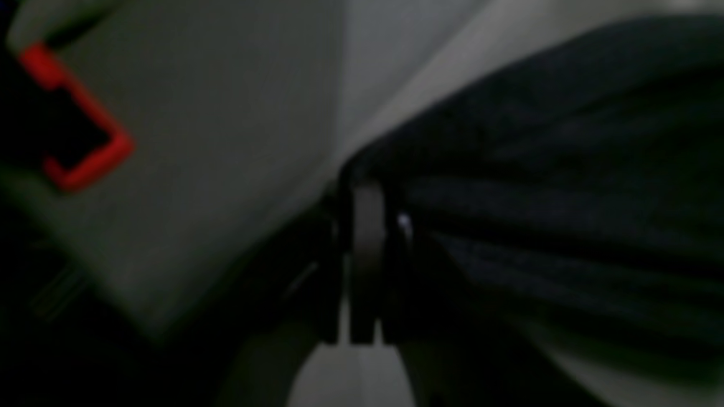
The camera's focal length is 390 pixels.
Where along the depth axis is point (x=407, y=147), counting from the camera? Roughly 6.1in.
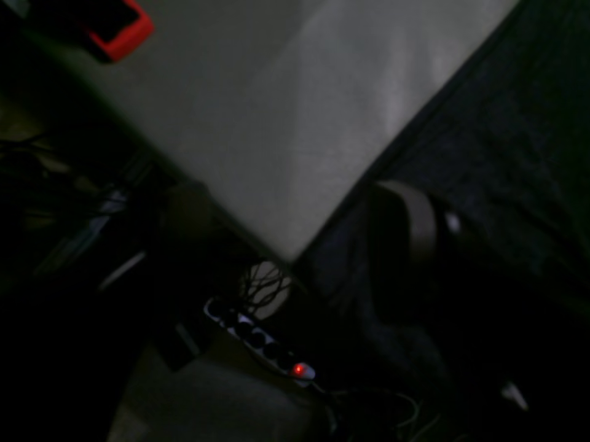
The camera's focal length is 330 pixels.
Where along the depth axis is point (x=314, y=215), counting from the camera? Roughly 6.5in.
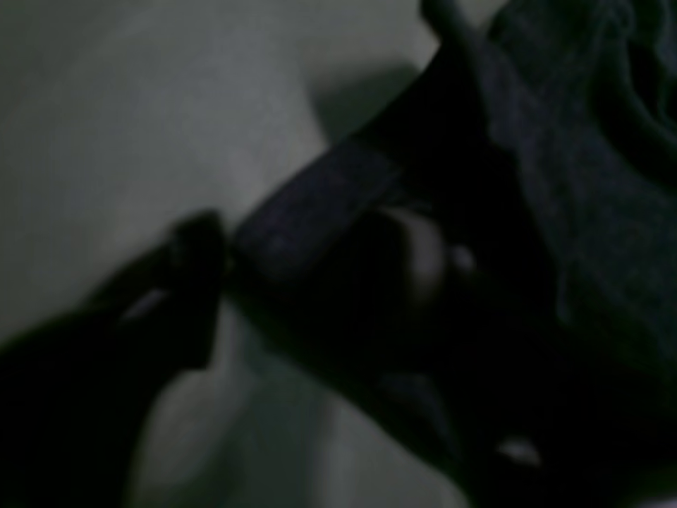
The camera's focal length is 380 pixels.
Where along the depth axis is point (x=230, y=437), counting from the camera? Roughly 4.2in.
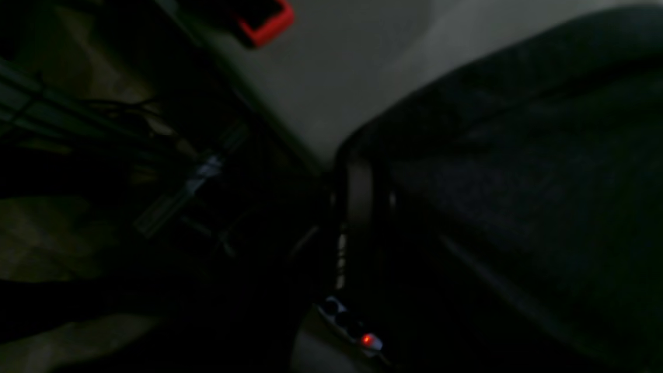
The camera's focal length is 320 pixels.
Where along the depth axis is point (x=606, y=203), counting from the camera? Roughly 6.1in.
